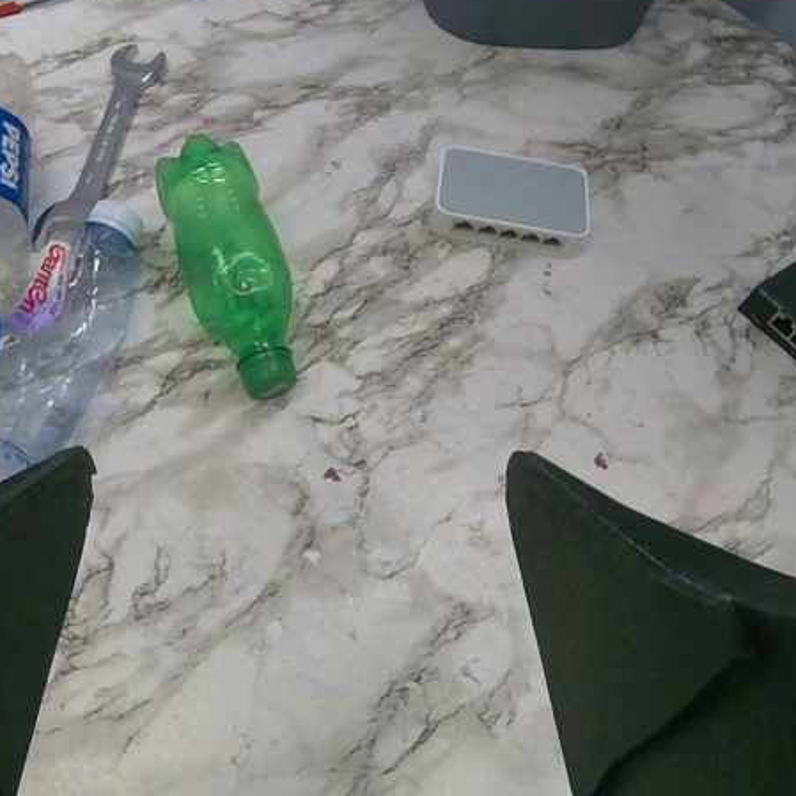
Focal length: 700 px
Q1. Pushed sideways the long way to the frame's border, which border does the green bottle at (x=222, y=261) hit, right or left? Answer in JSON.
A1. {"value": "right"}

Q2. If I exchange the positions of the white network switch and the green bottle at (x=222, y=261), which way does the green bottle at (x=222, y=261) travel in this photo, left or right? Answer in JSON.
A2. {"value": "right"}

